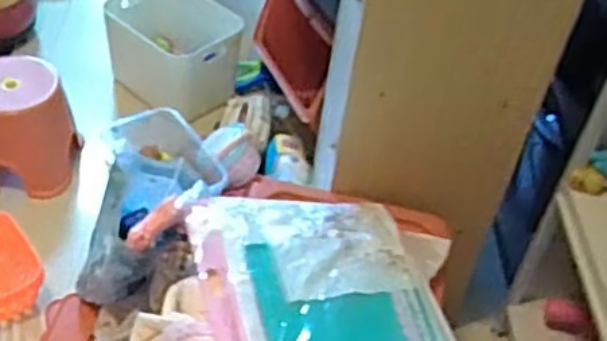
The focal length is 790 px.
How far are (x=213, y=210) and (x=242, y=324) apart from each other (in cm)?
24.4

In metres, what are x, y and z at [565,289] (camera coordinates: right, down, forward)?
(0.476, 0.221, 1.539)

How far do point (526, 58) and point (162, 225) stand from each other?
61.7cm

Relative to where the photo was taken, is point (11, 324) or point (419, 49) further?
point (11, 324)

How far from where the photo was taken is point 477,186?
4.799 feet

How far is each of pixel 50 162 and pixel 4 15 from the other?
73.9 centimetres

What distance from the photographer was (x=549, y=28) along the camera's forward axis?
4.034 feet

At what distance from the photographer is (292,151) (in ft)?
6.706

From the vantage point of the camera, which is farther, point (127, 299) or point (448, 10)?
point (127, 299)

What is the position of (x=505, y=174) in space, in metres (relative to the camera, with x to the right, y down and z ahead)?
(0.346, 0.009, 1.452)

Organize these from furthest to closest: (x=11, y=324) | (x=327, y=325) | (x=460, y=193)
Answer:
(x=11, y=324)
(x=460, y=193)
(x=327, y=325)

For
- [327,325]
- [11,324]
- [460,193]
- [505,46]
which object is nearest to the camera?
[327,325]

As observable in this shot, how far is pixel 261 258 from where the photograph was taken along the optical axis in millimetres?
1212

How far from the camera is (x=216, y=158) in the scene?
1.834m

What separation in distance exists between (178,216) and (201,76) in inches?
40.46

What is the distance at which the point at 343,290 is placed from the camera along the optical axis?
3.903 feet

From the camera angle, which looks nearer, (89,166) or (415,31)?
(415,31)

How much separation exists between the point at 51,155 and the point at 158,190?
591mm

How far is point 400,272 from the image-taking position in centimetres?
121.9

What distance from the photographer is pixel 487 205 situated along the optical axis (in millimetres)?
1481

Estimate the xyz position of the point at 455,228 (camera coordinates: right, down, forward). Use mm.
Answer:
(271, 107, 1495)

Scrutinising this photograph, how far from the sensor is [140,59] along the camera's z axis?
2.252 m

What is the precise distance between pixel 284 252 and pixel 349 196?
28.0 cm
